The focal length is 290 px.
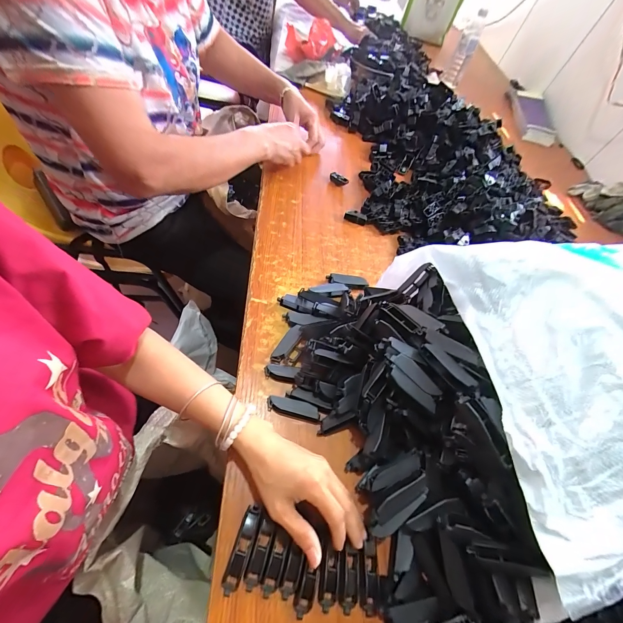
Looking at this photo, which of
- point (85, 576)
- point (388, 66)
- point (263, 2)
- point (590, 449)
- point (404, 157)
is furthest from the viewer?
point (263, 2)

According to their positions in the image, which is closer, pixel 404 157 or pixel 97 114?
pixel 97 114

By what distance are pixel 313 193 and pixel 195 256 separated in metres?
0.298

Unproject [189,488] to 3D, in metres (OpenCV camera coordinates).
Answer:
(-0.289, 0.419, 0.695)

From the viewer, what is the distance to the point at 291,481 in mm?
286

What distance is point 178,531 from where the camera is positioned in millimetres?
642

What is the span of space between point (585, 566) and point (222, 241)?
28.54 inches

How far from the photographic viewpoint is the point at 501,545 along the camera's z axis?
29.1cm

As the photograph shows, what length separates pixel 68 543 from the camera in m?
0.237

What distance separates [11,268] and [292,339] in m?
0.301

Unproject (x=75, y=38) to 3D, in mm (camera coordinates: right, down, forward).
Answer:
(-265, -308, 330)

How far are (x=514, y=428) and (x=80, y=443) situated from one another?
390 millimetres

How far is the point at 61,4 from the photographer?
12.25 inches

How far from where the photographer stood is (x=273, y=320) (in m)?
0.465

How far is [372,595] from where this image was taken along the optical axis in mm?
312

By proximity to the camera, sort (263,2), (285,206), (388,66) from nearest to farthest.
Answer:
(285,206)
(388,66)
(263,2)

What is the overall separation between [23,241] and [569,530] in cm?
49.0

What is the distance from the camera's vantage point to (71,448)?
0.751ft

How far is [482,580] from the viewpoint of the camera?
28.6 cm

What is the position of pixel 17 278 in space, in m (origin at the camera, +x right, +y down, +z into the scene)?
(-0.209, -0.024, 0.208)

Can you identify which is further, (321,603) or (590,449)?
(321,603)

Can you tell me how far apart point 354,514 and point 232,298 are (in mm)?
504

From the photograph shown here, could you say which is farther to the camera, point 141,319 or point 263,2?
point 263,2
